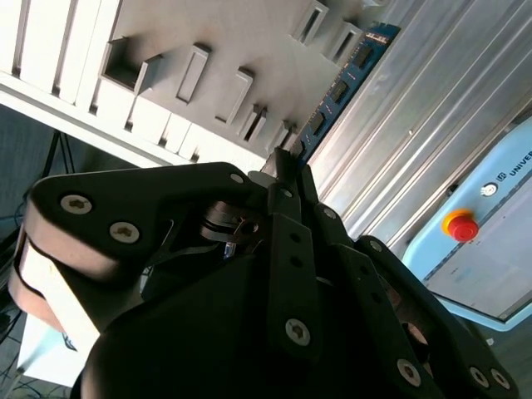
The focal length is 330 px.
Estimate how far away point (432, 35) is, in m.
0.31
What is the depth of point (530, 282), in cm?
44.1
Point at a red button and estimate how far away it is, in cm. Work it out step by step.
Position in the image: (462, 226)
Edges: (453, 219), (473, 239)
Span in the image = √((473 − 453)² + (239 − 219)²) = 28 px
Physical span ≈ 3.0 cm
Depth = focal length × physical span / span in the image = 330 × 3.0 / 28 = 35.4 cm
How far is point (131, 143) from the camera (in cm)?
37.7
